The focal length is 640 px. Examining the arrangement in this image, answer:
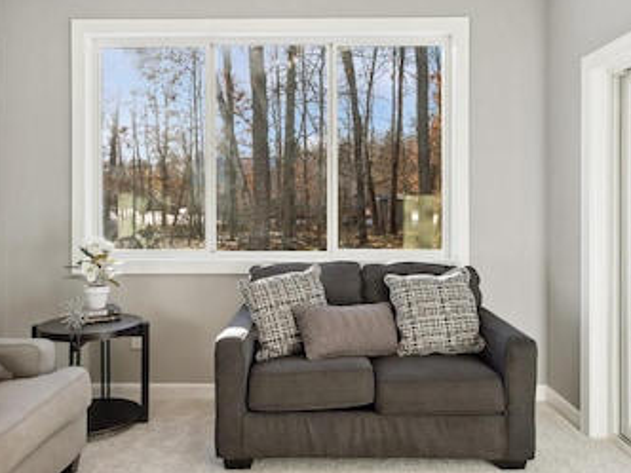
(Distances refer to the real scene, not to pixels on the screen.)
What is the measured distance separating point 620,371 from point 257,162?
2480mm

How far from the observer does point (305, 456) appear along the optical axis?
10.4 ft

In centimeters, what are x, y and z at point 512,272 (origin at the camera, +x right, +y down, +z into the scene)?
(126, 22, 411)

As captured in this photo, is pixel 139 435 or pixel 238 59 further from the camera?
pixel 238 59

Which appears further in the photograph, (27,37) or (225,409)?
(27,37)

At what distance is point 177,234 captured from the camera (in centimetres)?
427

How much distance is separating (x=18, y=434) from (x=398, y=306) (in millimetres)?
1908

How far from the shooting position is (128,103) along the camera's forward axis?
423 cm

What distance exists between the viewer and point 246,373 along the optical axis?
3.10 meters

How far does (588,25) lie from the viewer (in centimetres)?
341

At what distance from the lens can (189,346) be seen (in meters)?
4.17

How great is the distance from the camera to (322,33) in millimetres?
4054

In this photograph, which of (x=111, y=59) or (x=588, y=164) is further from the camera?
(x=111, y=59)

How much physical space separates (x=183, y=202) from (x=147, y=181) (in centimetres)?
28

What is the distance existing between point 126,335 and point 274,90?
1829mm

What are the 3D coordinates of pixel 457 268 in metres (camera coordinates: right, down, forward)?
(0.82, 0.18, 3.72)

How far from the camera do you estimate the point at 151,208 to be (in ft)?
14.0

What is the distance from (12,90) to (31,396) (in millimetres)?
2275

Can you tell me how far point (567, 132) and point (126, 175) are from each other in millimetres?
2809

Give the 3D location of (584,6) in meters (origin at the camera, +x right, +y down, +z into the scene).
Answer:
(1.48, -1.27, 3.45)

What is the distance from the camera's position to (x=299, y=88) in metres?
4.20
